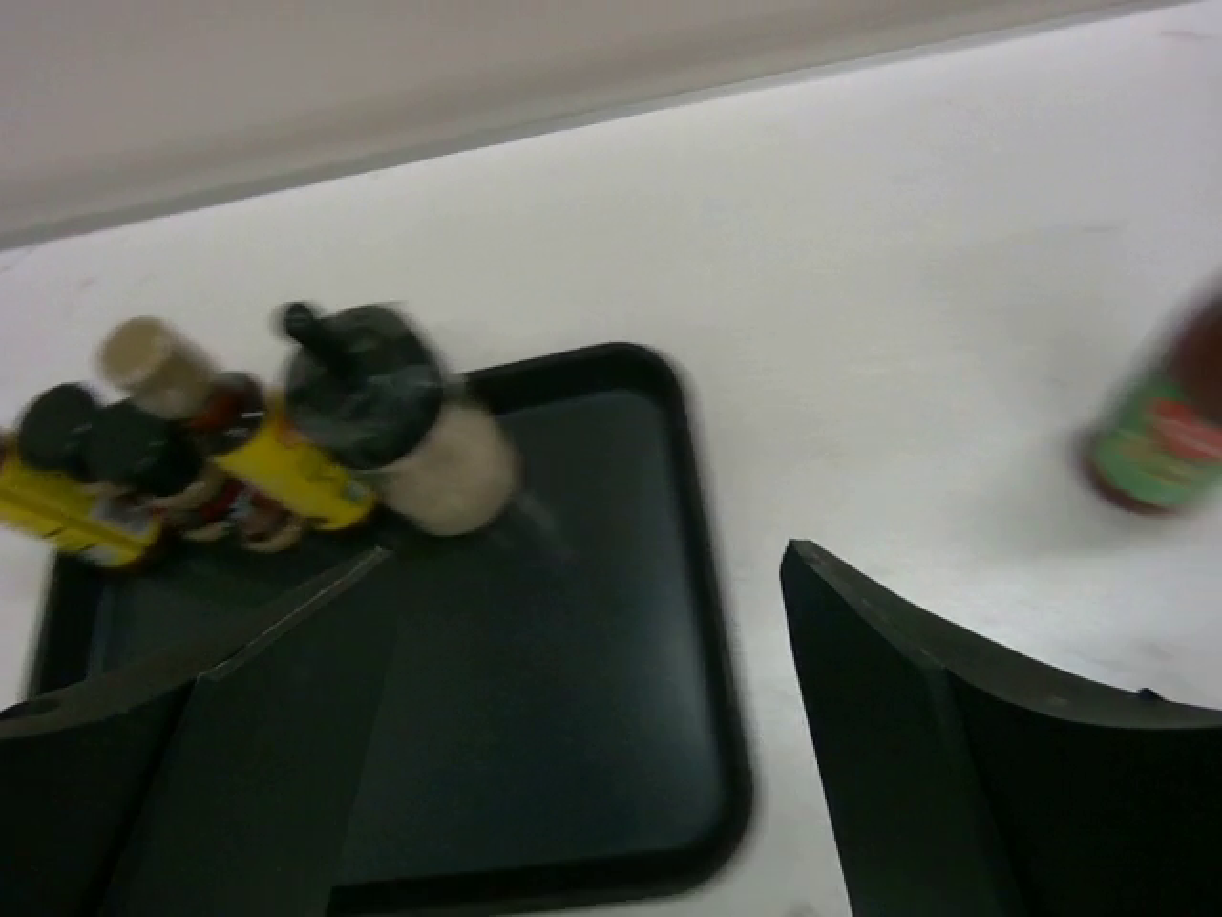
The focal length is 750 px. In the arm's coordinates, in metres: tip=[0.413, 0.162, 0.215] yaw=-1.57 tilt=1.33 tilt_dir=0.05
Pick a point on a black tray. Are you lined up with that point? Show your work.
Black tray: at (558, 763)
Going straight down, the gripper lands at: (702, 706)
Offset right in the image ≈ -0.063 m
Offset up in the image ≈ -0.021 m
Image right, in the arm's axes = (cos(yaw), sin(yaw)) = (cos(-1.57), sin(-1.57)) = (0.001, -1.000)
Image up, in the arm's axes = (-sin(yaw), cos(yaw)) = (1.000, 0.001)
Move = offset right × image right + offset up × image up = -0.063 × (0.001, -1.000) + (-0.021) × (1.000, 0.001) = (-0.021, 0.063) m
Goal = tip + move = (0.413, 0.162) + (-0.021, 0.063) = (0.392, 0.225) m
Distance to move = √((-0.021)² + 0.063²) = 0.066 m
Lined up (within 0.02 m)? 0.066 ≥ 0.02, so no
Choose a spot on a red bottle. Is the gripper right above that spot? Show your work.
Red bottle: at (1156, 449)
Going straight down, the gripper lands at: (702, 706)
Offset right in the image ≈ 0.176 m
Offset up in the image ≈ 0.074 m
Image right, in the arm's axes = (cos(yaw), sin(yaw)) = (cos(-1.57), sin(-1.57)) = (0.001, -1.000)
Image up, in the arm's axes = (-sin(yaw), cos(yaw)) = (1.000, 0.001)
Move = offset right × image right + offset up × image up = 0.176 × (0.001, -1.000) + 0.074 × (1.000, 0.001) = (0.074, -0.176) m
Goal = tip + move = (0.413, 0.162) + (0.074, -0.176) = (0.487, -0.014) m
Distance to move = √(0.074² + (-0.176)²) = 0.191 m
Lined up (within 0.02 m)? 0.191 ≥ 0.02, so no
